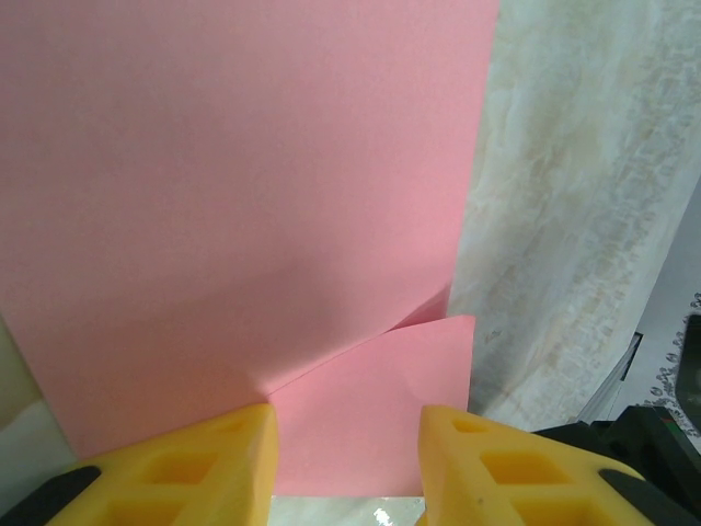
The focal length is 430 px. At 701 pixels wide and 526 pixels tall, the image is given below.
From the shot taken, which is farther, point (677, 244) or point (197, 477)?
point (677, 244)

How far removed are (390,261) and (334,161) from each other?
3.1 centimetres

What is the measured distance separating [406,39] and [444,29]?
0.012m

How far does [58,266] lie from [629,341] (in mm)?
612

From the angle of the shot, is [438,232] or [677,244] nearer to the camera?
[438,232]

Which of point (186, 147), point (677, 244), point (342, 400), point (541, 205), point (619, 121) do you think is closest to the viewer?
point (186, 147)

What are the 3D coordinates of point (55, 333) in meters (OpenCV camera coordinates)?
(-0.038, 0.009, 0.057)

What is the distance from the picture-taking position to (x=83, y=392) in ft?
0.204

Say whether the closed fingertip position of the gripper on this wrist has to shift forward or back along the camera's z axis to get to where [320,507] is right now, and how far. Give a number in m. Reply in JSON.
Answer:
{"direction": "forward", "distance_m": 0.032}

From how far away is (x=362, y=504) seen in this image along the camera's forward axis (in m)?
0.145

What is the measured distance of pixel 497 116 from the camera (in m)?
0.116

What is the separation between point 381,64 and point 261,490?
0.270 feet

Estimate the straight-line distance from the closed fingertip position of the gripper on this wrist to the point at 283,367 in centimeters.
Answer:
2.0

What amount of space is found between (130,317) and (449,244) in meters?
0.082

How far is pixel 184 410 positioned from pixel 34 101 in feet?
0.172

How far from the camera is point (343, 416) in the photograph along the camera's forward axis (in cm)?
10.5

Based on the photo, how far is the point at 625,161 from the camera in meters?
0.223

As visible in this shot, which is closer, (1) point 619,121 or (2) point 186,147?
(2) point 186,147

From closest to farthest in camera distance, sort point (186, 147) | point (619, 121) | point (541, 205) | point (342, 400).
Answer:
point (186, 147)
point (342, 400)
point (541, 205)
point (619, 121)

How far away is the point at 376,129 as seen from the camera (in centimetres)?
8.4

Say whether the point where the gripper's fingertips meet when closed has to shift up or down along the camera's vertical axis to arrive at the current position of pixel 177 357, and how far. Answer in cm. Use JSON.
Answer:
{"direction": "up", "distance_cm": 1.9}

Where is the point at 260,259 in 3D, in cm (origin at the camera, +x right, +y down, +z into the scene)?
(-1.5, -0.1, 7.6)

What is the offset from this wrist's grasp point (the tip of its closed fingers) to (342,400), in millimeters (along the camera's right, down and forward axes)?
(-1, -2, 10)

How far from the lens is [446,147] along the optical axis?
0.102m

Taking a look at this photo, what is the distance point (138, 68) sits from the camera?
5.2 centimetres

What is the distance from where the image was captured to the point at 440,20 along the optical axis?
0.086 meters

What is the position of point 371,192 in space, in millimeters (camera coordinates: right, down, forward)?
(6, -15, 89)
